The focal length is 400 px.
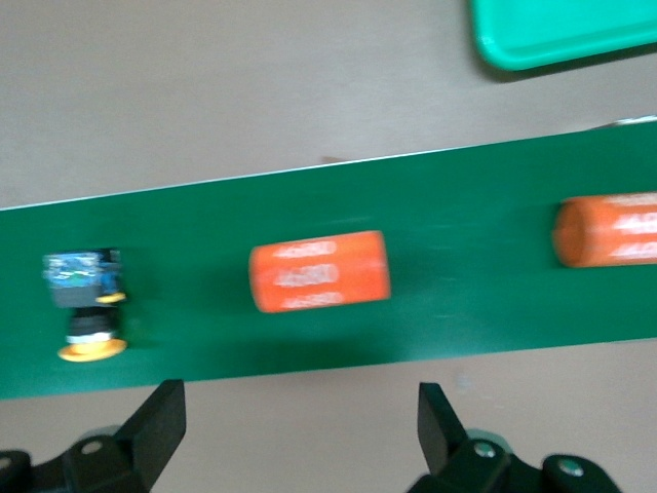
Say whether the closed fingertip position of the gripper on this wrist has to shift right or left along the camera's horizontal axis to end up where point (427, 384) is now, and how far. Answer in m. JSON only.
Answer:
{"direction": "right", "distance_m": 0.046}

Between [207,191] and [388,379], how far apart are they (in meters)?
0.233

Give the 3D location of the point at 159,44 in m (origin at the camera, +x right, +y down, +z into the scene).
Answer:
(-0.147, -0.175, 0.338)

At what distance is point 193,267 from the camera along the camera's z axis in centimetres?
29.1

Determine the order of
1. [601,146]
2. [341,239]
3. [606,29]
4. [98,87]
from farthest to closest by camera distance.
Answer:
[98,87] → [606,29] → [601,146] → [341,239]

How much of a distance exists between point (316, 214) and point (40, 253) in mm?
209

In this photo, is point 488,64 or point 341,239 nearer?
point 341,239

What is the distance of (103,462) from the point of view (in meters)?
0.100

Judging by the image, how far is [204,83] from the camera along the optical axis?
340 mm

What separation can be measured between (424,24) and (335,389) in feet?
1.079

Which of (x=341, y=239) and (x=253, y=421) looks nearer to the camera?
(x=341, y=239)

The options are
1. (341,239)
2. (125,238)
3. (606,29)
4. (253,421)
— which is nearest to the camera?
(341,239)

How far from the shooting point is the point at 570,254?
0.265 metres

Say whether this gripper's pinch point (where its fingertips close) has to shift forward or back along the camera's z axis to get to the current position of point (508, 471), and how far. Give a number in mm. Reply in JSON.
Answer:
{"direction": "back", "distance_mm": 66}

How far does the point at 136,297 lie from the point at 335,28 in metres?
0.267

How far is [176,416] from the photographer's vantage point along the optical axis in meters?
0.142

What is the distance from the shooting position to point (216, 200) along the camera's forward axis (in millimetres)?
282

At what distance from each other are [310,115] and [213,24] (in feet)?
0.367

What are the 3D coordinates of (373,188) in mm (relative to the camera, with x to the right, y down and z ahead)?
(29, -41, 274)

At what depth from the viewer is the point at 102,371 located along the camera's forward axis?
30.8cm

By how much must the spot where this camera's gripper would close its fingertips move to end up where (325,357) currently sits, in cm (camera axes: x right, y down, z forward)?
(0.7, 2.2, 13.1)

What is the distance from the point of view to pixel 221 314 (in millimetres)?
295

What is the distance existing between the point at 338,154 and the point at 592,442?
353 millimetres

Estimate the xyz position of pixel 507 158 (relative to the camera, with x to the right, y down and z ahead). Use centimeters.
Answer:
(11.8, -6.0, 26.5)

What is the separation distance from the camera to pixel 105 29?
0.339 meters

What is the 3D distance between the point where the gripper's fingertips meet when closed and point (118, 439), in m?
0.072

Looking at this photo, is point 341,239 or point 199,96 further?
point 199,96
